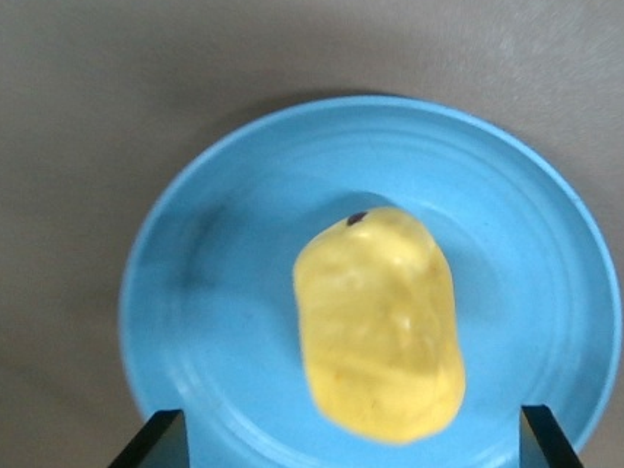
the potato max extent (cm)	8
grip width for the potato (cm)	6
